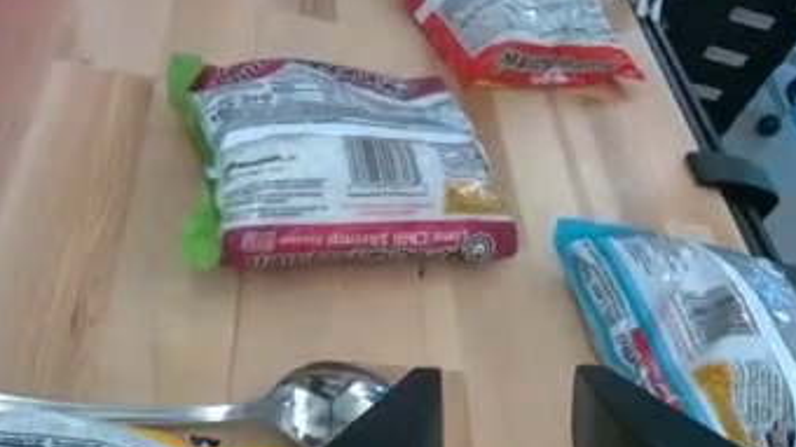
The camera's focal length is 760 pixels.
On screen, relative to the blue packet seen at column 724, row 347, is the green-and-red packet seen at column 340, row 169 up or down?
Up.
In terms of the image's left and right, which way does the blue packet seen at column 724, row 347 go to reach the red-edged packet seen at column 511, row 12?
Left.
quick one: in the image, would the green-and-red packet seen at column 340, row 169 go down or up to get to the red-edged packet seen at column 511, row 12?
Up.
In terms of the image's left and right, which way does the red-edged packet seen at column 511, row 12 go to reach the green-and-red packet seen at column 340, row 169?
Left.
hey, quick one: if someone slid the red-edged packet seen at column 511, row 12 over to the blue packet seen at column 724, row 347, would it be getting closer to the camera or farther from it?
Closer.
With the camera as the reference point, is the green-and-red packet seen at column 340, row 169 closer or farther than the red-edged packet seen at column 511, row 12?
Closer.
